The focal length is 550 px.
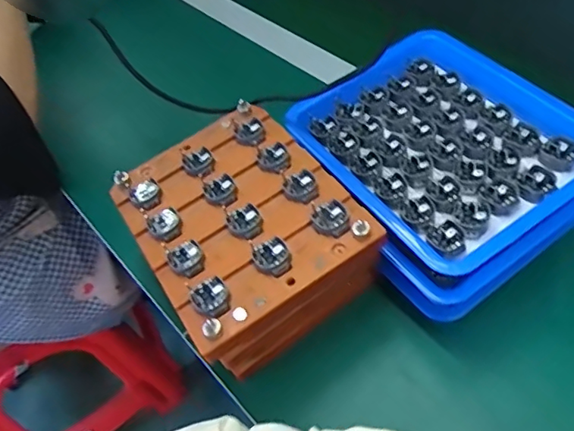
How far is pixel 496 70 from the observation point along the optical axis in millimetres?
489

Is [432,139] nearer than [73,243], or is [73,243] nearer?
[432,139]

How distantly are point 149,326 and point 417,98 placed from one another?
0.80 m

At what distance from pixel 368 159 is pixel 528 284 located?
0.507ft

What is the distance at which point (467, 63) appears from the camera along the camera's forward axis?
49.4 cm

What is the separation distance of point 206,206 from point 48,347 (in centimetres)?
55.8

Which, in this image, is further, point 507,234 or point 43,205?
point 43,205

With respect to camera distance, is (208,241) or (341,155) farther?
(341,155)

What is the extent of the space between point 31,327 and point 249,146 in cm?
50.5

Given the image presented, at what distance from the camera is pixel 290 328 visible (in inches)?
16.68

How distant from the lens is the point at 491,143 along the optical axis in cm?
43.3

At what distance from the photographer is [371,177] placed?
43.6cm

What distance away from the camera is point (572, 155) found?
408mm

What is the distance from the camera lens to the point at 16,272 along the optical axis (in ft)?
2.38

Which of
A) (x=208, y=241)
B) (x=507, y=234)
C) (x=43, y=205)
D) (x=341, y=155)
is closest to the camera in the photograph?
(x=507, y=234)

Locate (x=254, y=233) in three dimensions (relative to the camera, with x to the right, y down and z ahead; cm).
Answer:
(-2.4, 1.3, 40.2)

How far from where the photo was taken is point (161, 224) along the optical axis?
1.388 ft

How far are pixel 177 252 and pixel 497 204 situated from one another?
235 mm

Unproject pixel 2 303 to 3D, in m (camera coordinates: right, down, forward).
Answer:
(-0.373, 0.115, 0.730)

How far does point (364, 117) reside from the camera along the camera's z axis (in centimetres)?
48.0

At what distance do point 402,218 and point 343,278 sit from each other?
0.205 feet

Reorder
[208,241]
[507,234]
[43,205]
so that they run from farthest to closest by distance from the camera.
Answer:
1. [43,205]
2. [208,241]
3. [507,234]

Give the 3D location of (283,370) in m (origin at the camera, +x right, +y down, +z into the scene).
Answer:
(-0.002, 0.123, 0.436)
